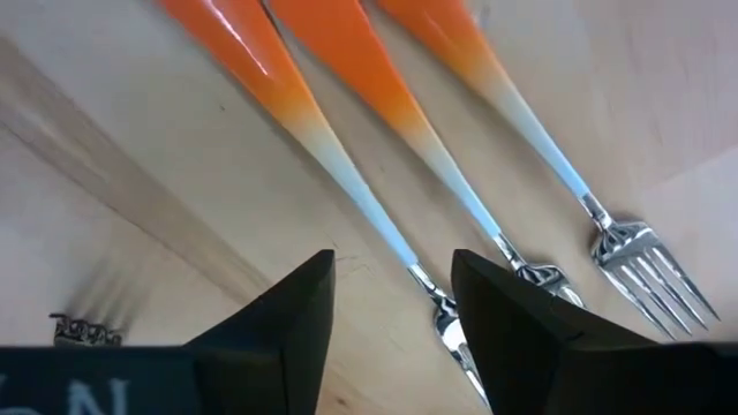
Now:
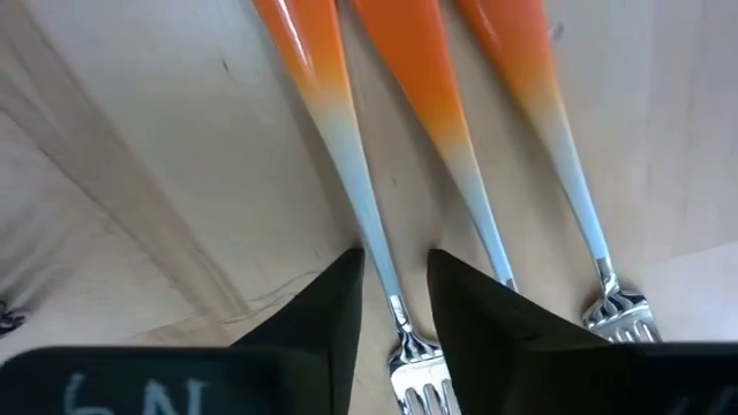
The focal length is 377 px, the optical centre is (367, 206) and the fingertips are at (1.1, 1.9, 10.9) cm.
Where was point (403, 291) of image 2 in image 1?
[420, 258]
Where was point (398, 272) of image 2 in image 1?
[410, 242]
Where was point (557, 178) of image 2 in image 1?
[527, 142]
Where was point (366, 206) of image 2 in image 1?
[364, 199]
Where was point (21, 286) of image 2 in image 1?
[114, 314]
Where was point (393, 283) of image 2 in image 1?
[409, 252]
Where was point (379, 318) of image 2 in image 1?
[405, 288]
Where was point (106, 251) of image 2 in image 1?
[168, 274]
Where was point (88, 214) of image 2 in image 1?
[148, 248]
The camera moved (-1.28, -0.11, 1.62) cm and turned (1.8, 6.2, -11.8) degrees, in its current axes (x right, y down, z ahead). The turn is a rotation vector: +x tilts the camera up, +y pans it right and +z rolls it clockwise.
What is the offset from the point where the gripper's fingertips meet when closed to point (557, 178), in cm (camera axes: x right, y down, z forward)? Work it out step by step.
Match in image 1: (527, 142)
Lens distortion: small
Corrected for the turn = (527, 142) rotated by (-1.8, -6.2, 11.8) degrees = (489, 185)
Parallax in x = 489 − 557 = -68 px
Pixels from centre = 489 − 367 = 122 px
Depth = (focal length × move right − pixels from centre × move ahead) / parallax = (377 × (-1.28) − 122 × 1.62) / (-68) = (-482.56 − 197.64) / (-68) = -680.2 / (-68) = 10.0 cm
Right of the camera = (x − centre x) × depth / focal length = (557 − 367) × 10.0 / 377 = 5.0 cm
Down from the camera = (y − centre y) × depth / focal length = (178 − 206) × 10.0 / 377 = -0.7 cm
From the fingertips = (right, down, depth) − fingertips = (5.0, -0.7, 10.0) − (1.1, 1.9, 10.9) = (3.9, -2.6, -0.9) cm
Between the fingers? no
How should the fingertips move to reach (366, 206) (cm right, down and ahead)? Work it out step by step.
Match in image 1: (364, 199)
Lens distortion: small
Corrected for the turn = (364, 199) rotated by (-1.8, -6.2, 11.8) degrees = (324, 206)
Parallax in x = 324 − 366 = -42 px
Pixels from centre = 324 − 367 = -43 px
Depth = (focal length × move right − pixels from centre × move ahead) / parallax = (377 × (-1.28) − (-43) × 1.62) / (-42) = (-482.56 − (-69.66)) / (-42) = -412.9 / (-42) = 9.8 cm
Right of the camera = (x − centre x) × depth / focal length = (366 − 367) × 9.8 / 377 = 0.0 cm
Down from the camera = (y − centre y) × depth / focal length = (206 − 206) × 9.8 / 377 = 0.0 cm
From the fingertips = (right, down, depth) − fingertips = (0.0, 0.0, 9.8) − (1.1, 1.9, 10.9) = (-1.1, -1.9, -1.1) cm
Between the fingers? no
